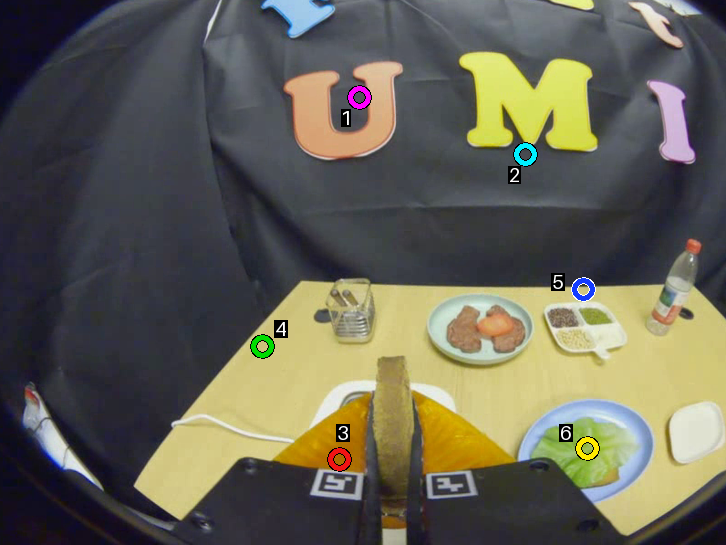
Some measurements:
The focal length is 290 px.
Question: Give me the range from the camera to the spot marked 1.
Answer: 64.0 cm

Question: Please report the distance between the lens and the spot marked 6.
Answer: 21.2 cm

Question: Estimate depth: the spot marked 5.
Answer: 57.6 cm

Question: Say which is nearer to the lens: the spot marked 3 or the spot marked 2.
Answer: the spot marked 3

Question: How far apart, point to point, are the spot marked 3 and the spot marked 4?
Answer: 55.3 cm

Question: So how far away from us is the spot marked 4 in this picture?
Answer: 57.9 cm

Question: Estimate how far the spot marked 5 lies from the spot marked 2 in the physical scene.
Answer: 41.9 cm

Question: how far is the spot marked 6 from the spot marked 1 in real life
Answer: 93.8 cm

